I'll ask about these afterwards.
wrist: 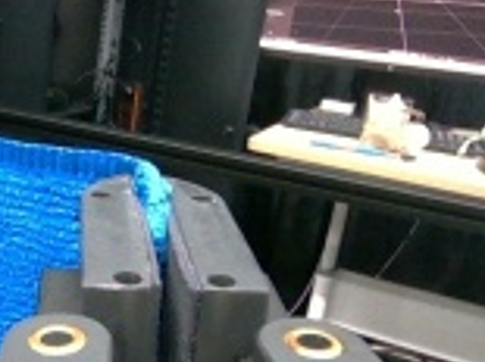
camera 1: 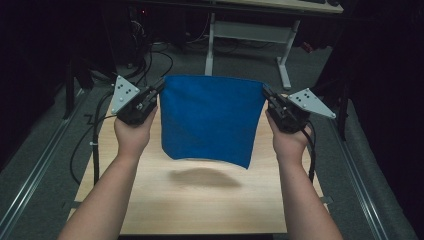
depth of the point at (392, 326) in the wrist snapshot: 1.68 metres.
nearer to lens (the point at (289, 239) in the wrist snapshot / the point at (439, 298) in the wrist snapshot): The point at (439, 298) in the wrist snapshot.
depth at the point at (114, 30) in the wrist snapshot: 2.03 metres.
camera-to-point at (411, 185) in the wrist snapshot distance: 1.09 metres.
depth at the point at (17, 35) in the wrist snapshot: 1.52 metres.
